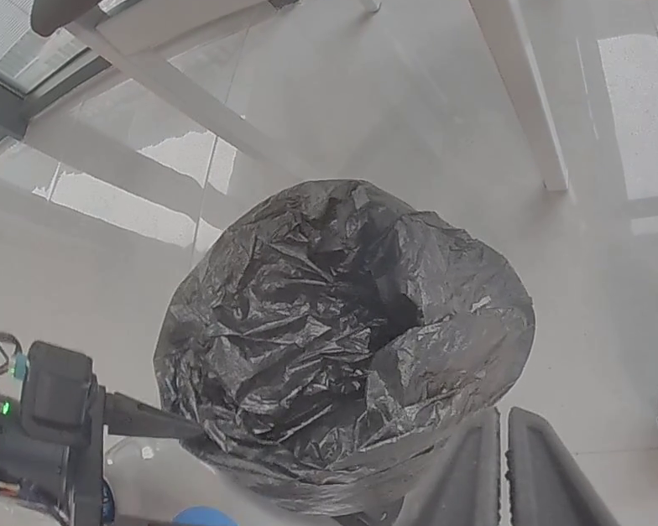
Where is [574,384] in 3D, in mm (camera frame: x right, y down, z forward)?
(244, 137, 400)

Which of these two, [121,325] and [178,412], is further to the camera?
[121,325]

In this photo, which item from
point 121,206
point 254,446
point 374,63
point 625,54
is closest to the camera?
point 254,446

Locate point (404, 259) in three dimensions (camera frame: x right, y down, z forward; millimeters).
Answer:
(46, -2, 275)

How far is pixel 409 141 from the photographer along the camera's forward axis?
0.57m

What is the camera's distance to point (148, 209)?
0.91 m

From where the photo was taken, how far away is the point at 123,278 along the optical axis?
899mm

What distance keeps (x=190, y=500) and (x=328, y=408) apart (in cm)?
14.4

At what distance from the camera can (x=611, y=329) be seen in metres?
0.39

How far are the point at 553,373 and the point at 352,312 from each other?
0.810 ft

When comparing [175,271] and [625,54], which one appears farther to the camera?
[175,271]

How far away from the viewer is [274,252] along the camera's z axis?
1.093 ft

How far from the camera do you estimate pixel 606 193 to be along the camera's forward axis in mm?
407

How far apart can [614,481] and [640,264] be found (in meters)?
0.23

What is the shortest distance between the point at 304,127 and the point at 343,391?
494 millimetres

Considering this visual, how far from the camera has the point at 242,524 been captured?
31.9 centimetres

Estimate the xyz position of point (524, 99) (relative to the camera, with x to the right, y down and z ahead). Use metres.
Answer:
(0.144, -0.125, 0.291)

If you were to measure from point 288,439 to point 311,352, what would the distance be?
0.06m

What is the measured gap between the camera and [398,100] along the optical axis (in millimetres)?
608

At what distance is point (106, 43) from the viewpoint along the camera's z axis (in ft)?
1.18

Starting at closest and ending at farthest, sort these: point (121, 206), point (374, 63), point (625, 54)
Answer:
1. point (625, 54)
2. point (374, 63)
3. point (121, 206)

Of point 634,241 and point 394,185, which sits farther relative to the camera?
point 394,185

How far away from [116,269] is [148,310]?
0.545 ft
